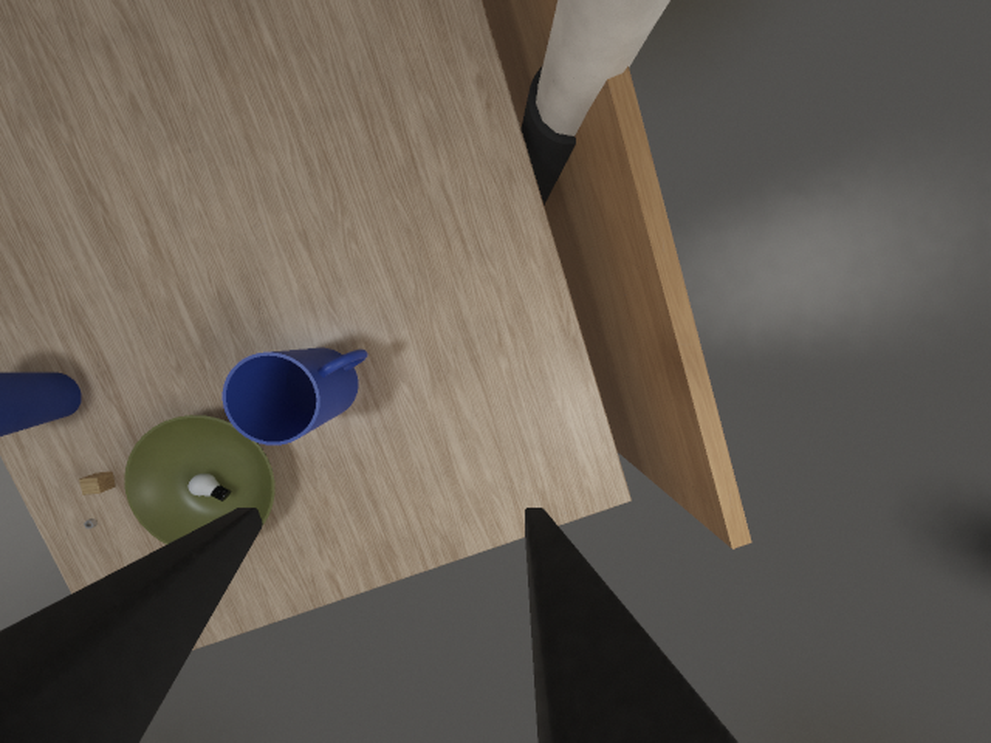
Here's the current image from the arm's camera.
1. For the next grasp on the mug at [287, 392], shift left or shift right?
A: right
B: left
B
2. What horizontal-and-vertical displacement aligns the gripper with the point at [629, 42]?
A: 12.0 centimeters right and 18.6 centimeters up
B: 12.0 centimeters left and 18.6 centimeters down
C: 12.0 centimeters left and 18.6 centimeters up
D: 12.0 centimeters right and 18.6 centimeters down
A
3. Would you say the bulb is left or right of the gripper?
A: right
B: left
B
4. What's the distance from the claw tips to the point at [403, 293]?
A: 9.0 centimeters
B: 35.2 centimeters
C: 14.2 centimeters
D: 22.3 centimeters
B
5. Relative to where the hand is now, is the point at [558, 516] left or right?
A: left
B: right
B
6. Advance the TCP 15 centimeters along its approach direction: would it remain short of the bulb?
A: No
B: Yes
B
7. Along the gripper's axis, how far is the mug at [287, 392] ahead of the jaws?
A: 52.3 centimeters
B: 29.3 centimeters
B
